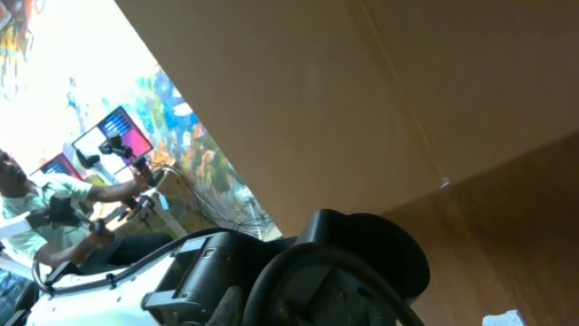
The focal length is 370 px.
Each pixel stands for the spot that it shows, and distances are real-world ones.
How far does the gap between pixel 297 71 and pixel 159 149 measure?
6.305 feet

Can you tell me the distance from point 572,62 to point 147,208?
6.389 feet

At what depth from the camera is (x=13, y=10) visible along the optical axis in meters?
2.050

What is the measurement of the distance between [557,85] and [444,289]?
47.2 cm

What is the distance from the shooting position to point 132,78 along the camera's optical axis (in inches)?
88.80

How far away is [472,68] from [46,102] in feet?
8.179

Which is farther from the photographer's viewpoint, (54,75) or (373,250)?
(54,75)

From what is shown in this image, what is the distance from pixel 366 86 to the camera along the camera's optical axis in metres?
0.783

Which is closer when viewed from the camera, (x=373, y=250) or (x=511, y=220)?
(x=373, y=250)

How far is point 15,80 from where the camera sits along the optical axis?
223.7 centimetres

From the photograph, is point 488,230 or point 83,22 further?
point 83,22

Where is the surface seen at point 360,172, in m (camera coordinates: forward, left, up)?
(0.871, -0.161, -0.023)

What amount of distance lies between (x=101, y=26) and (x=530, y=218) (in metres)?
2.268

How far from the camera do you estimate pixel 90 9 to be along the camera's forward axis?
81.15 inches

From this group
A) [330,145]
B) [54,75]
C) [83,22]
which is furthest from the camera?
[54,75]

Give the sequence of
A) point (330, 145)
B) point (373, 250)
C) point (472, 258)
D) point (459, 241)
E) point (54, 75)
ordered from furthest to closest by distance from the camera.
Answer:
point (54, 75) > point (330, 145) > point (459, 241) > point (472, 258) > point (373, 250)

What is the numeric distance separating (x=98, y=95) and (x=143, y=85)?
1.048 ft

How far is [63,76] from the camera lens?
87.97 inches

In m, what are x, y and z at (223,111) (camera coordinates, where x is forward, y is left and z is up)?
(0.814, 0.148, 0.112)

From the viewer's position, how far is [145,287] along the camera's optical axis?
0.831 ft

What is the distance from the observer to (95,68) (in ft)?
7.279

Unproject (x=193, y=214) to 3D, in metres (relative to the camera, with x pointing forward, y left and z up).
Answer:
(2.551, 0.675, -0.357)

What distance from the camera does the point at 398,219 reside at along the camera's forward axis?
88.0 centimetres
